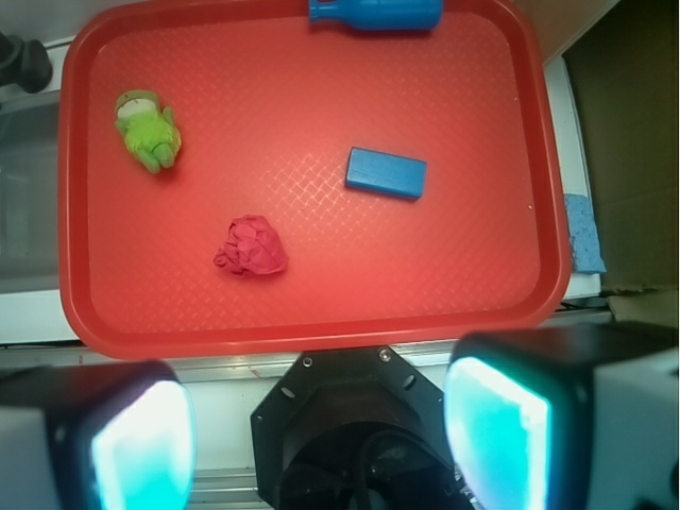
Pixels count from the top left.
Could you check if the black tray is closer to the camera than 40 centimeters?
Not in view.

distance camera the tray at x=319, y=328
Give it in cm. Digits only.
26.7

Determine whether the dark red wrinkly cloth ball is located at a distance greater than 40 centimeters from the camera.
Nope.

